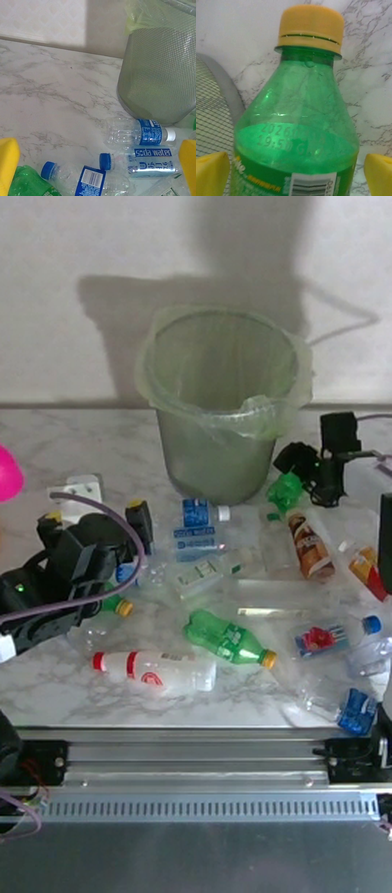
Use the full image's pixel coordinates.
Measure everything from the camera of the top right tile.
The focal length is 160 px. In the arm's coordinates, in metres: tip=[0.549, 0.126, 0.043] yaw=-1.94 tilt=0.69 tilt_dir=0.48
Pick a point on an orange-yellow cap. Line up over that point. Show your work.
Orange-yellow cap: pixel (311, 25)
Where the gripper would land: (297, 161)
Error right in the picture: about 0.020 m
Error up in the picture: about 0.066 m
Picture right, in the arm's axes = (cos(yaw), sin(yaw)) = (cos(-1.94), sin(-1.94)) = (-0.361, -0.933)
Picture up, in the arm's axes = (-sin(yaw), cos(yaw)) = (0.933, -0.361)
Move = error right * picture right + error up * picture up = 0.020 * (-0.361, -0.933) + 0.066 * (0.933, -0.361) = (0.054, -0.042) m
New position = tip + move = (0.549, 0.126) + (0.054, -0.042) = (0.603, 0.084) m
Distance to move = sqrt(0.054^2 + (-0.042)^2) = 0.068 m
Lined up already (within 0.02 m)? 0.068 >= 0.02, so no
